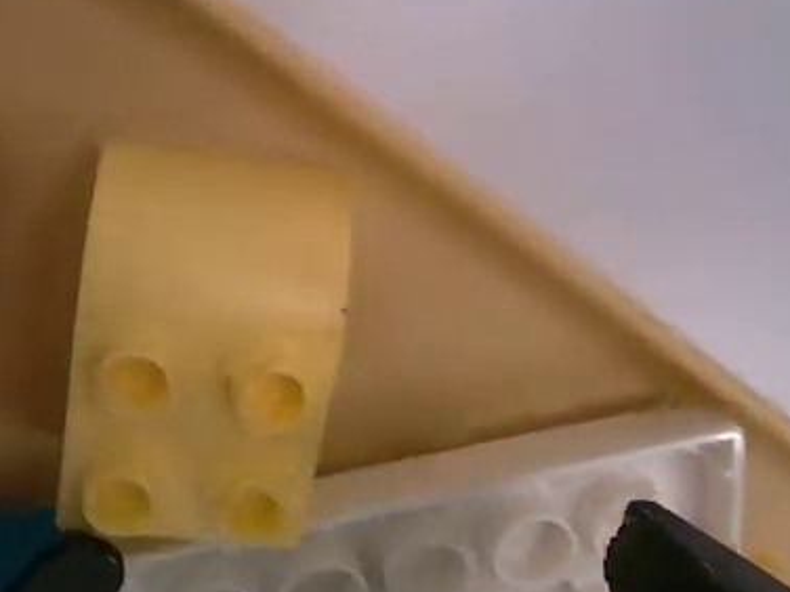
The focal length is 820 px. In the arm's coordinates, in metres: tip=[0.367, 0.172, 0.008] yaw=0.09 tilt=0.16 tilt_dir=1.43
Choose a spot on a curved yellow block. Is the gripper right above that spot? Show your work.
Curved yellow block: pixel (206, 349)
Where the gripper would land: (285, 495)
Offset right in the picture ≈ -0.009 m
Offset up in the picture ≈ 0.021 m
Picture right, in the arm's axes = (cos(yaw), sin(yaw)) = (cos(0.09), sin(0.09)) = (0.996, 0.090)
Picture up, in the arm's axes = (-sin(yaw), cos(yaw)) = (-0.090, 0.996)
Move = offset right * picture right + offset up * picture up = -0.009 * (0.996, 0.090) + 0.021 * (-0.090, 0.996) = (-0.011, 0.020) m
Goal = tip + move = (0.367, 0.172) + (-0.011, 0.020) = (0.356, 0.192) m
Length of the move = sqrt((-0.011)^2 + 0.020^2) = 0.023 m
Lined up (within 0.02 m)? 0.023 >= 0.02, so no
